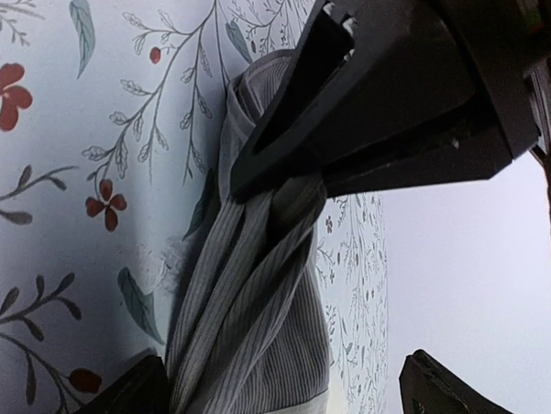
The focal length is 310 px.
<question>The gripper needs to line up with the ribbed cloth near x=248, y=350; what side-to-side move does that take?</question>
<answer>1.0 cm to the left</answer>
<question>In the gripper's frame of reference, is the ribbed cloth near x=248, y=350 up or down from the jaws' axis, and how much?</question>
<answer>1.6 cm up</answer>
